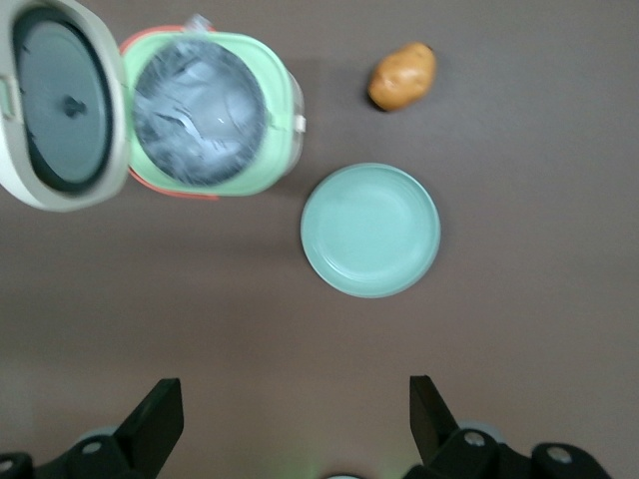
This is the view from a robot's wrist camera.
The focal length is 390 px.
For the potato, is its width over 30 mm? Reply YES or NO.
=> YES
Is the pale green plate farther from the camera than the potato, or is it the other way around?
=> pale green plate
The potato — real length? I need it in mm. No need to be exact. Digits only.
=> 92
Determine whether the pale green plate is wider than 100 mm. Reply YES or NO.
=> YES
